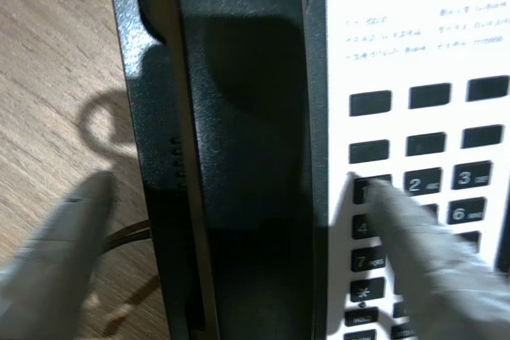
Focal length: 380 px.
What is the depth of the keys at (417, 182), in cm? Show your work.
Actual size ≈ 1.4 cm
Edges: (404, 184), (440, 179)
Size in pixels = √((440 - 404)² + (184 - 179)²) = 36 px
Depth = focal length · actual size / size in pixels = 380 · 1.4 / 36 = 14.8 cm
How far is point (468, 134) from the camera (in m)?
0.144
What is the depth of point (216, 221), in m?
0.119
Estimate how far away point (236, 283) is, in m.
0.126
